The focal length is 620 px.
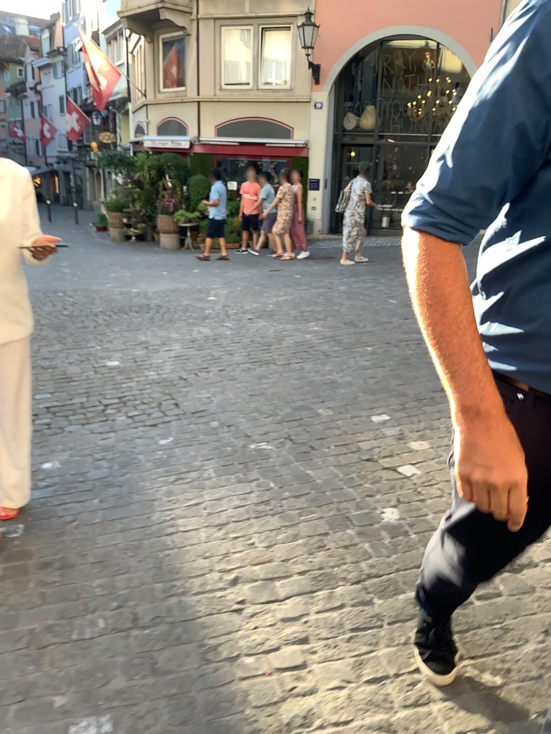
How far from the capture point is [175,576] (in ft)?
7.05

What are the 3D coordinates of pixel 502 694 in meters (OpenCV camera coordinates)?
(0.60, 0.88, 1.62)

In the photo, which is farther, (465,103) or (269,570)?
(269,570)

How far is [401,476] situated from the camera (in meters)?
2.88

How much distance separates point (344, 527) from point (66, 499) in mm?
1230

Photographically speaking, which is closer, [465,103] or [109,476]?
[465,103]

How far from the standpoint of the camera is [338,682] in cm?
167

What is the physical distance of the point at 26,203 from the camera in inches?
91.9

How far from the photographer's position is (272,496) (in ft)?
8.92

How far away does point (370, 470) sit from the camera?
2.94m

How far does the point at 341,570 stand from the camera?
7.13 ft

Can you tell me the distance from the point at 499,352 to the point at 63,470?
251cm

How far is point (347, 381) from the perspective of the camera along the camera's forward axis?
4289 mm

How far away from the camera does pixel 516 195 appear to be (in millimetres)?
923

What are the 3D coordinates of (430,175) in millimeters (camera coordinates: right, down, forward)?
(237, -280, 936)

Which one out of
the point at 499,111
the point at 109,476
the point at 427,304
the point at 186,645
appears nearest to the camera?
the point at 499,111

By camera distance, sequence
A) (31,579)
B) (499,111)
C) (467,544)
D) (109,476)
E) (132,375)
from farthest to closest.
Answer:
(132,375) > (109,476) > (31,579) > (467,544) > (499,111)

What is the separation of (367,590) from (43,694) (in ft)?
3.36

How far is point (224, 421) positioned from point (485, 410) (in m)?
2.80

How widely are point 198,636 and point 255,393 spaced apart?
7.60 ft

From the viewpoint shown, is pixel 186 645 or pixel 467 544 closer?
pixel 467 544

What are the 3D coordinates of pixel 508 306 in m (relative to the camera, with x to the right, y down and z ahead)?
(0.38, -0.08, 0.99)

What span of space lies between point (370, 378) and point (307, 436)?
1.12 meters
